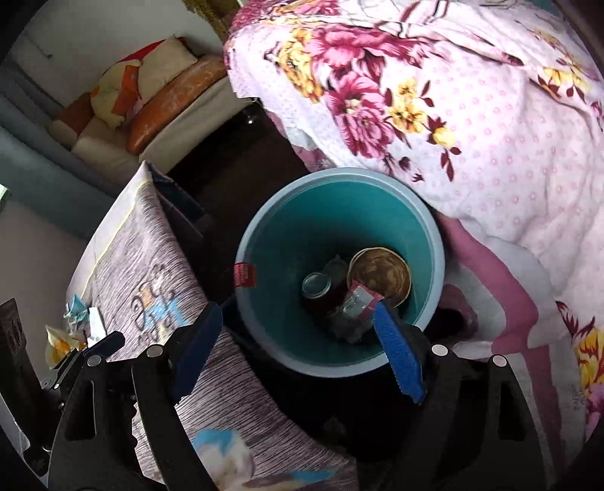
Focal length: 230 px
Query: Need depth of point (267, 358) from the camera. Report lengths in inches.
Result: 8.9 in
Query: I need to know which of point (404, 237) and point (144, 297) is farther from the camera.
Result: point (404, 237)
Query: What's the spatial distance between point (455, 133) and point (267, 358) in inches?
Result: 10.9 in
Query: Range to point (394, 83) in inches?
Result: 6.4 in
